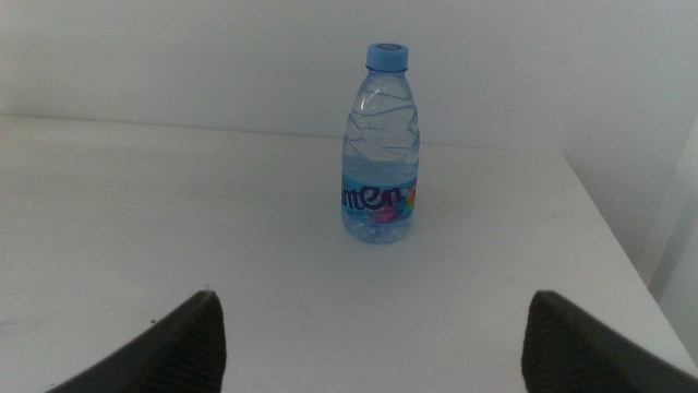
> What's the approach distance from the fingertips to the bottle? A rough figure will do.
283mm
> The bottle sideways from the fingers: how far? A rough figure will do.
right: 20mm
